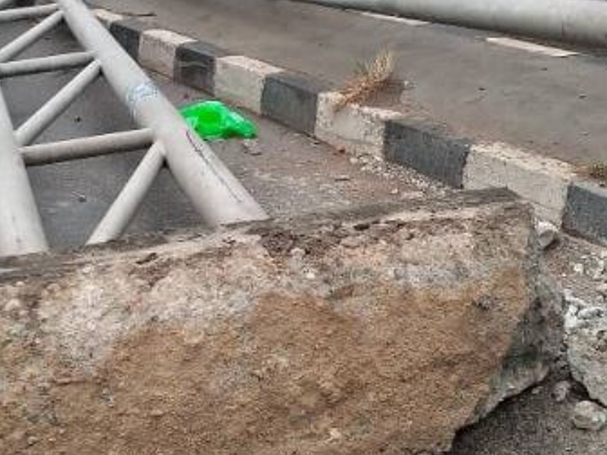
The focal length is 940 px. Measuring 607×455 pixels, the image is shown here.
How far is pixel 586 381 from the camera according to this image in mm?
2307

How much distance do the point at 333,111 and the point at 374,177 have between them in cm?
51

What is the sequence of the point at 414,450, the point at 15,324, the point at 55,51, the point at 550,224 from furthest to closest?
the point at 55,51
the point at 550,224
the point at 414,450
the point at 15,324

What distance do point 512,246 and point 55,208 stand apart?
2.31m

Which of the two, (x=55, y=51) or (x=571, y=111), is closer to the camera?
(x=571, y=111)

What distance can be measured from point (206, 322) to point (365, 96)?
102 inches

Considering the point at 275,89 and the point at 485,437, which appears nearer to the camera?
the point at 485,437

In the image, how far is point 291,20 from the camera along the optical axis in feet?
18.7

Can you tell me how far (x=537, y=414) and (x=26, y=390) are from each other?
3.80 feet

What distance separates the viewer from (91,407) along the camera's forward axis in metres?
1.72

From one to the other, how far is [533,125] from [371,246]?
201cm

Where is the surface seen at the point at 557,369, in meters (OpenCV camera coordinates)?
(0.60, 0.33, 2.31)

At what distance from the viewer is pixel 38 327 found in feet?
5.53

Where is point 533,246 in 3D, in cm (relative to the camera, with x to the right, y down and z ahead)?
(49, 4, 204)

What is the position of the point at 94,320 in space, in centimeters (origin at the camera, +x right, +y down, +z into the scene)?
(-38, 17, 172)

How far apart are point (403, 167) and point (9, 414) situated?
243 cm

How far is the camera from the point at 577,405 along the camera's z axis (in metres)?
2.25

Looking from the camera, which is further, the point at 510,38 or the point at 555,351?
the point at 510,38

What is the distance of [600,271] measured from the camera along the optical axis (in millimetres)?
2868

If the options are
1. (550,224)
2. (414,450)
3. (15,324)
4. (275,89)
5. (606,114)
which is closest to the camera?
(15,324)

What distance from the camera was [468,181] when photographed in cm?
349

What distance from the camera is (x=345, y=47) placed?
16.6 feet

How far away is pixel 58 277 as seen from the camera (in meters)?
1.74
